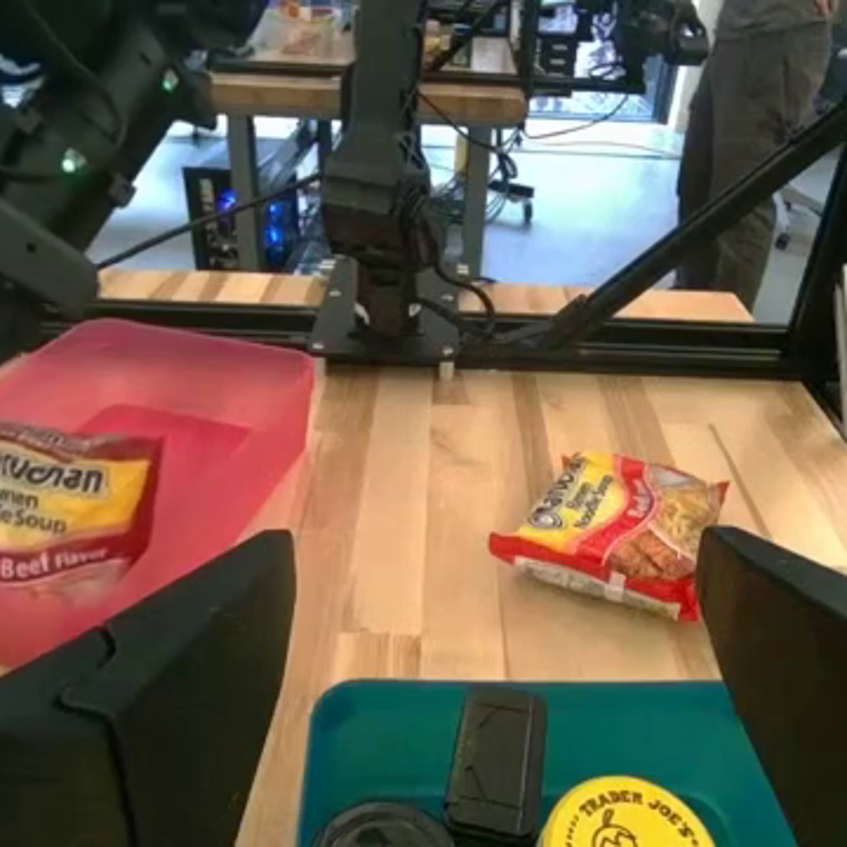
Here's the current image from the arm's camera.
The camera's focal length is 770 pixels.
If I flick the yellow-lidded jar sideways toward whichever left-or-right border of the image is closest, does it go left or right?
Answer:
right
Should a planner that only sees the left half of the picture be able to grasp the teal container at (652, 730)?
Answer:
no
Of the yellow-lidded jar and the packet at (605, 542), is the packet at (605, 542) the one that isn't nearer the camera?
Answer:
yes
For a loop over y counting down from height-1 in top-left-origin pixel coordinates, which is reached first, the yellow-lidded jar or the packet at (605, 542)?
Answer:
the yellow-lidded jar
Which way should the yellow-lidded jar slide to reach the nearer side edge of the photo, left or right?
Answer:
right
